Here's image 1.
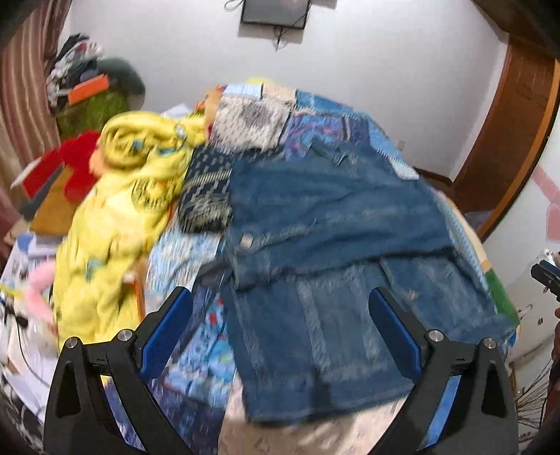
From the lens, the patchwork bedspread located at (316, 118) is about 64.9 centimetres away.
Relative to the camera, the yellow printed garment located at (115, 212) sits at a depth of 31.4 centimetres.
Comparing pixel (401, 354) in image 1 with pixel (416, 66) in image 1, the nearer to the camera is pixel (401, 354) in image 1.
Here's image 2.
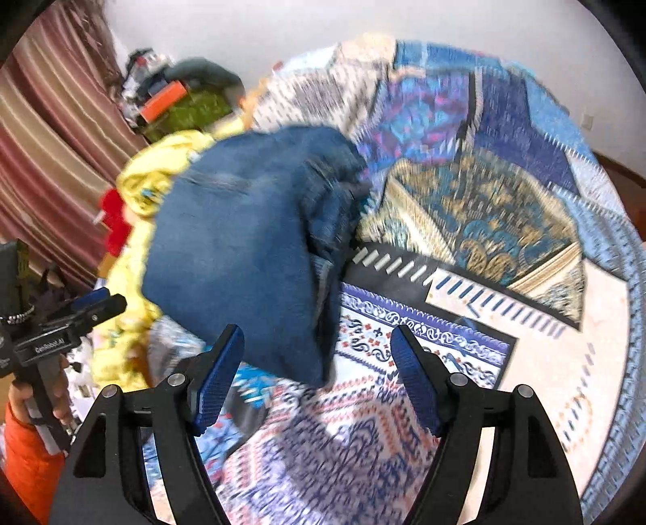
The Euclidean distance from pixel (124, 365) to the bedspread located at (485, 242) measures 48.3 centimetres.
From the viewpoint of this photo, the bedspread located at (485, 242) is 13.9 centimetres away.
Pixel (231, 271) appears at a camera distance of 17.1 centimetres.
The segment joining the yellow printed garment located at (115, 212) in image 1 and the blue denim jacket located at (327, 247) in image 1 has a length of 36.6 centimetres.
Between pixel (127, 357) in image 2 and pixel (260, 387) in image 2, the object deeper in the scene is pixel (127, 357) in image 2.
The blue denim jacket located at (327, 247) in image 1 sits 30.6 centimetres from the camera.
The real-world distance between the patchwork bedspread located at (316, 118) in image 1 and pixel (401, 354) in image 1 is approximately 71.2 centimetres.
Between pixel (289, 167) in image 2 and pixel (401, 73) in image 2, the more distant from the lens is pixel (401, 73) in image 2.
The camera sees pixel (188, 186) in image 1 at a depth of 37.0 centimetres.
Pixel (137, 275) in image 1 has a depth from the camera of 28.1 centimetres.
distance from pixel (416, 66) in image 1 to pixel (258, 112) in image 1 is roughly 150.3 centimetres
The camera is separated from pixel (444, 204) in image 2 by 16.6 centimetres.
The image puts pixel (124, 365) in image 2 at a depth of 29.4 centimetres.
